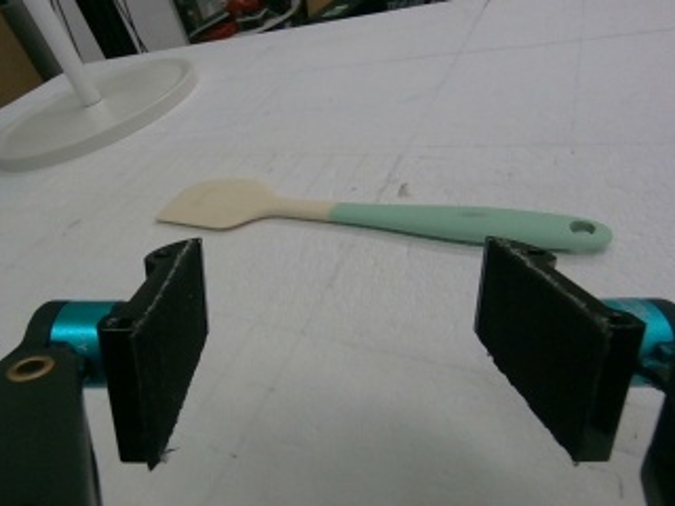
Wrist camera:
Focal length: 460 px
Seen from the camera, the point at 553,321 lies at a depth of 7.9 centimeters.
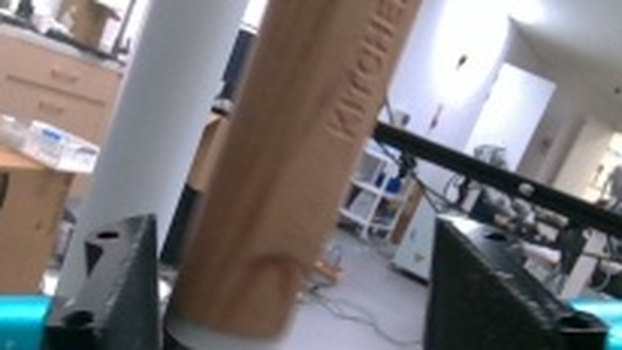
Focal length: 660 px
Seen from the camera, the point at 541,134 lies at a depth of 610.3 centimeters.
